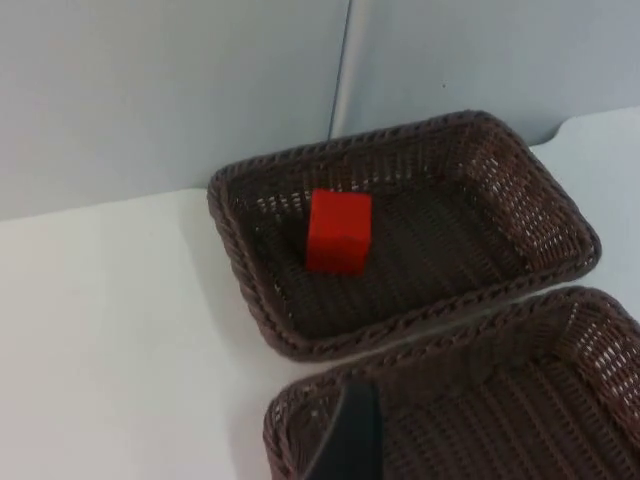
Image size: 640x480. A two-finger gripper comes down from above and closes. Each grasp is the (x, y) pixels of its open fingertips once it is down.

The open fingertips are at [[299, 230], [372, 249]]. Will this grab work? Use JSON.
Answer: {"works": true}

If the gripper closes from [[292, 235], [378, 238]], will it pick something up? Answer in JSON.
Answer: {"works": true}

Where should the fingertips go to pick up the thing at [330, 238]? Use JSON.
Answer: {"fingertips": [[295, 232], [376, 240]]}

